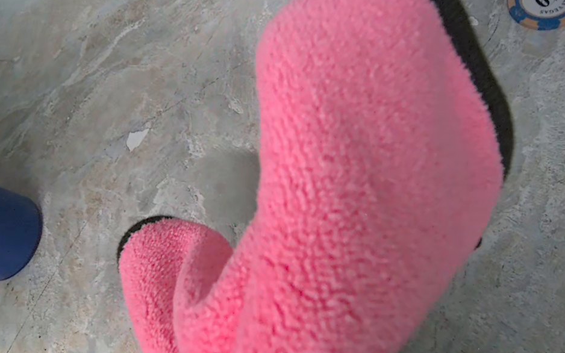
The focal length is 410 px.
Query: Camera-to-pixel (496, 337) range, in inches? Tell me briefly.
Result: Its depth is about 8.3in.
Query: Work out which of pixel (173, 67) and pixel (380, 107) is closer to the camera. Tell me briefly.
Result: It's pixel (380, 107).
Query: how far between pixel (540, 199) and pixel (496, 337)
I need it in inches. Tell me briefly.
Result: That's roughly 2.8in.
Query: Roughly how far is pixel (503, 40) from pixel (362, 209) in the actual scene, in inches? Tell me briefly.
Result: I get 9.5in.
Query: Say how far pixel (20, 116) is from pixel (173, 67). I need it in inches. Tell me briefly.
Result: Around 6.5in, point to point.
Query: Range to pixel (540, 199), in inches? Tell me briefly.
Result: It's 9.0in away.
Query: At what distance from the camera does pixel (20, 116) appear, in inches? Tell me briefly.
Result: Roughly 14.3in from the viewpoint.
